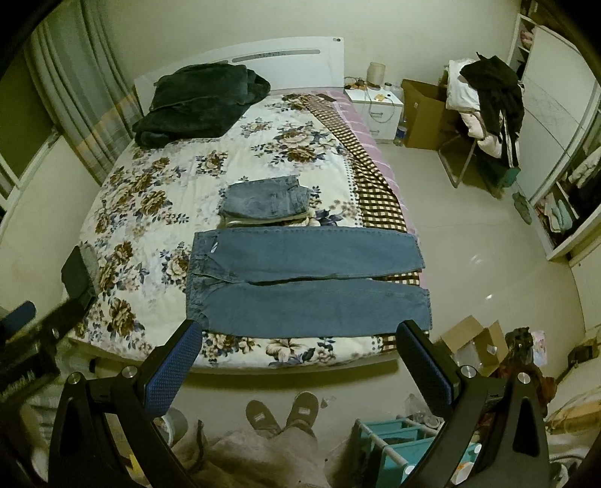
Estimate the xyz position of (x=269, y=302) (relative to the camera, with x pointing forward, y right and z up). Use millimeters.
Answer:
(725, -98, -156)

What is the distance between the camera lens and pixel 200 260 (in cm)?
79.4

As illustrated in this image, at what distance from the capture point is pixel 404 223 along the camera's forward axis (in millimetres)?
821

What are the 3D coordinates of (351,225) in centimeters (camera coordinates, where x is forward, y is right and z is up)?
(82.3, 18.6, 10.4)

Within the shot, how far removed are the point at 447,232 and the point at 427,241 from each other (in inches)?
9.14

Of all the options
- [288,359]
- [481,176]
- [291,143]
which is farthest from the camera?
[481,176]

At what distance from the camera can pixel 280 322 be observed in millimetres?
699

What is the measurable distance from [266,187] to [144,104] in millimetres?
1715

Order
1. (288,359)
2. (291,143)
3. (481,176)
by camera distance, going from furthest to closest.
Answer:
(481,176) → (291,143) → (288,359)

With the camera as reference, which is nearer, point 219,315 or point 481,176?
point 219,315

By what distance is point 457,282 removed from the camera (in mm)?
1268

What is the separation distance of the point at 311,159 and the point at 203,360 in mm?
946

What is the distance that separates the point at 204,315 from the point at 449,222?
1.716m

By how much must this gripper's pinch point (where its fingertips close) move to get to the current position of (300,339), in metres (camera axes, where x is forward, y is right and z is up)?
(0.555, -0.001, -0.228)

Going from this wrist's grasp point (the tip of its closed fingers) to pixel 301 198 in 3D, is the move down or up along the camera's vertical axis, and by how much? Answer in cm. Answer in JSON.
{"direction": "up", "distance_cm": 24.0}

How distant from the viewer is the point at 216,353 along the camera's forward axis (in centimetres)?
67.4

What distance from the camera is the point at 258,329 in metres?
0.694

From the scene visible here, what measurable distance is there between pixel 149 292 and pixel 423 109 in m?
2.214

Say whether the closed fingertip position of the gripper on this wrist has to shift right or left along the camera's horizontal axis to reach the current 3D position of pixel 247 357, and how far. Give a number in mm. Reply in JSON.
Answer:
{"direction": "left", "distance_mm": 170}

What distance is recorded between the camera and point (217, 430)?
33.81 inches

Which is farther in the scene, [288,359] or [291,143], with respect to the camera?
[291,143]

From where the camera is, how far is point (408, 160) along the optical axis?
1785 millimetres

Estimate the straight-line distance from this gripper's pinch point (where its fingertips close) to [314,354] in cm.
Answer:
60.3

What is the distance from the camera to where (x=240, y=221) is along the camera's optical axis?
808mm

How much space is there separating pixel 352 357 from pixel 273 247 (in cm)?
45.3

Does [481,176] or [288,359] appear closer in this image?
[288,359]

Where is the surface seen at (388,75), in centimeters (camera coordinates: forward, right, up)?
(149.9, 79.1, 160.7)
